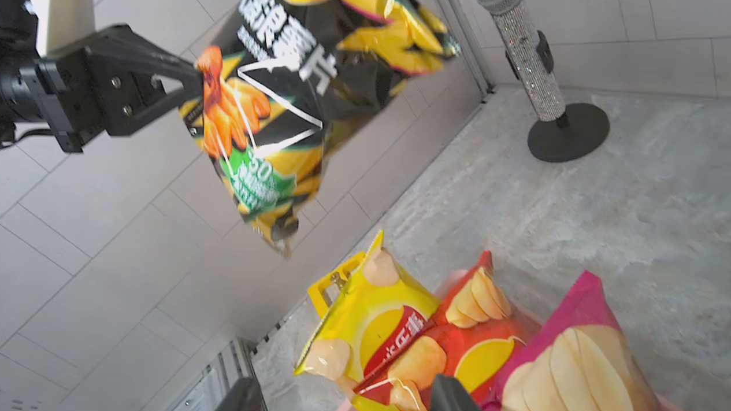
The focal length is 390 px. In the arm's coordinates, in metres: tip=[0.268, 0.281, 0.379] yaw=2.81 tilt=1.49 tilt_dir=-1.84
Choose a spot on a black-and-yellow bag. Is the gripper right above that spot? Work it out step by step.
Black-and-yellow bag: pixel (325, 39)
Spot straight below the gripper: below the picture
Offset right in the picture ≈ 0.001 m
Offset up in the picture ≈ 0.200 m
Picture right, in the arm's axes = (cos(yaw), sin(yaw)) = (cos(2.81), sin(2.81)) = (-0.946, 0.326)
Picture up, in the arm's axes = (-sin(yaw), cos(yaw)) = (-0.326, -0.946)
Move = offset right × picture right + offset up × picture up = 0.001 × (-0.946, 0.326) + 0.200 × (-0.326, -0.946) = (-0.066, -0.189) m
Goal = tip + move = (0.268, 0.281) + (-0.066, -0.189) = (0.202, 0.092) m
Distance to move = √((-0.066)² + (-0.189)²) = 0.200 m
Lined up (within 0.02 m)? 0.200 ≥ 0.02, so no
